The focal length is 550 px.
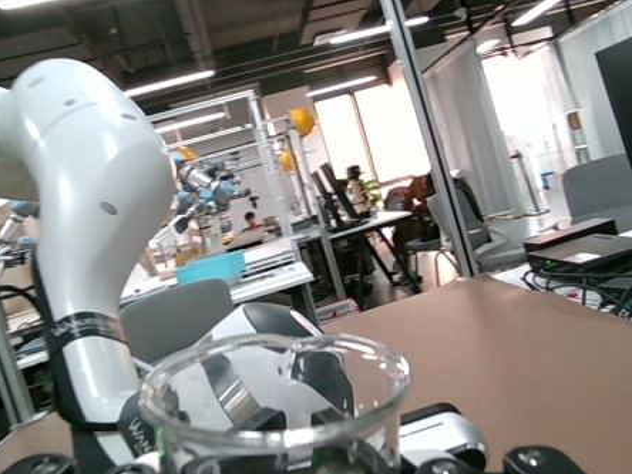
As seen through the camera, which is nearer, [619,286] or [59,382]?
[59,382]

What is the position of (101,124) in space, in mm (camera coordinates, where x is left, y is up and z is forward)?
(183, 97, 475)

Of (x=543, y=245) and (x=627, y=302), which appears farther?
(x=543, y=245)

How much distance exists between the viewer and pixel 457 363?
90.1cm

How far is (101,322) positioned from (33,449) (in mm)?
888

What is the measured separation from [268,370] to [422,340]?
0.96m

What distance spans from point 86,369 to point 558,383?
59.8 centimetres

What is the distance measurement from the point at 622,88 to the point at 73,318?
41.41 inches

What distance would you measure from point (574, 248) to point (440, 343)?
46.5cm

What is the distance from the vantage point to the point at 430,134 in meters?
1.41

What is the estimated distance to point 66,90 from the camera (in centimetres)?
50.1

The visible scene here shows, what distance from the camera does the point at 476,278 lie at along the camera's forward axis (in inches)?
56.04

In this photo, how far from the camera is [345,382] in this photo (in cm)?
14.5

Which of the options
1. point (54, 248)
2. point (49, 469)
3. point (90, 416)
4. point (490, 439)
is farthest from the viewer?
point (490, 439)

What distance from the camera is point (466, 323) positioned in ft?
3.56

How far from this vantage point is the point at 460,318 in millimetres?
1126

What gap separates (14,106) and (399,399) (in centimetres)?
52.4

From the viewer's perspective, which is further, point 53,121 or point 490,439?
point 490,439

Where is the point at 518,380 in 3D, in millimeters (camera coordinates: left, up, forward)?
(-286, -202, 769)

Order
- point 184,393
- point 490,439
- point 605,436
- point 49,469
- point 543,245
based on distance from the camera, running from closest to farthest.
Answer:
point 49,469
point 184,393
point 605,436
point 490,439
point 543,245

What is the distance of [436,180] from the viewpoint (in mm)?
1421

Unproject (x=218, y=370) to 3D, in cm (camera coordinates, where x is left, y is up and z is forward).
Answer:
(2.5, -3.4, 14.3)

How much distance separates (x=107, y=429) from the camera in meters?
0.36
